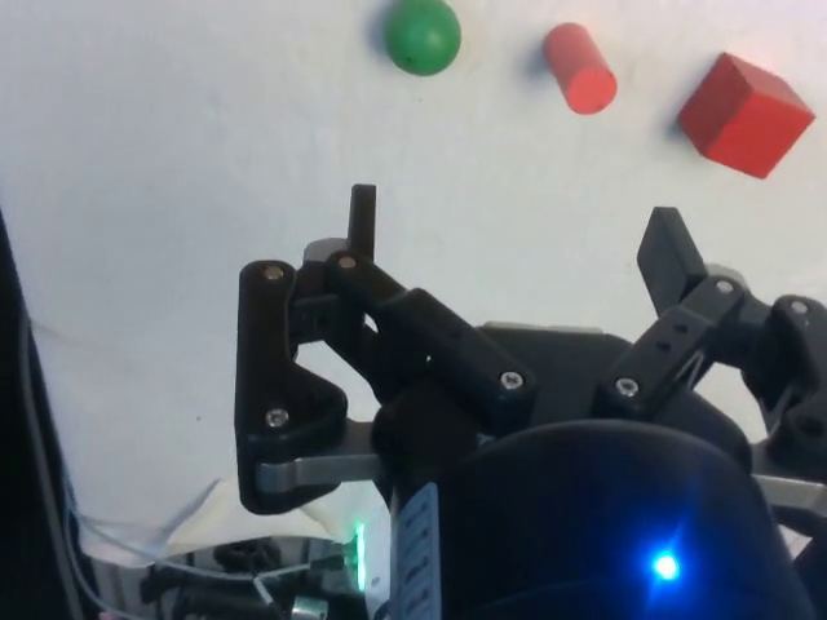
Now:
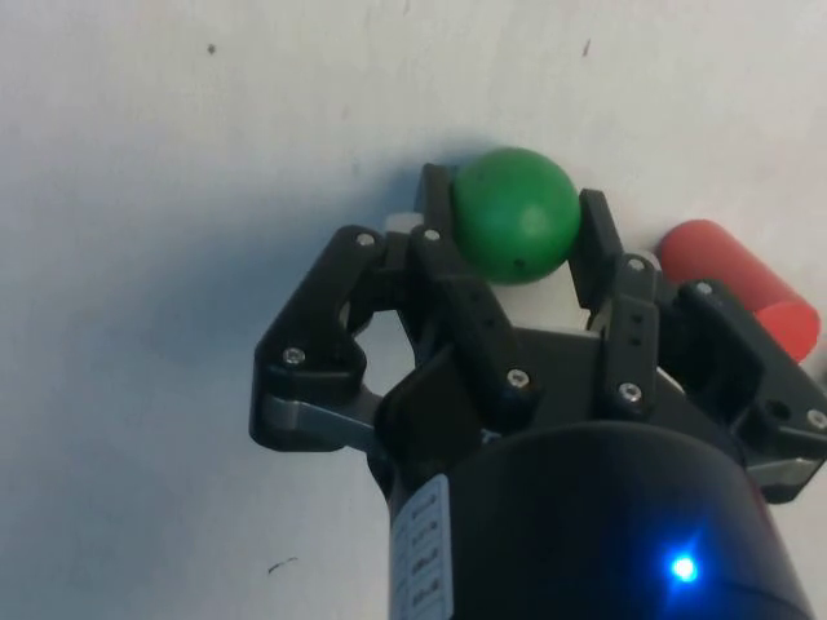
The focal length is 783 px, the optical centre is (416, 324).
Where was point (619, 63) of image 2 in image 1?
out of view
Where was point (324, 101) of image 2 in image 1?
out of view
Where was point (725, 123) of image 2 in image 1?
out of view
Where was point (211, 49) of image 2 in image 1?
out of view
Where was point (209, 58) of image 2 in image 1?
out of view
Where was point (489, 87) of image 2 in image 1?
out of view
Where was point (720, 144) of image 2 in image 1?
out of view
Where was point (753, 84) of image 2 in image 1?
out of view
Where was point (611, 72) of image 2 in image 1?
out of view
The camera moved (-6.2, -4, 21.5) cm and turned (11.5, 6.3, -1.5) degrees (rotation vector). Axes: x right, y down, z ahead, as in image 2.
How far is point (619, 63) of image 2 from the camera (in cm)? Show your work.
Same point in image 1: out of view, so can't triangulate
Estimated depth ≈ 25.3 cm
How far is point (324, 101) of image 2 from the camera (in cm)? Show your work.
Same point in image 1: out of view, so can't triangulate
Estimated depth ≈ 24.6 cm
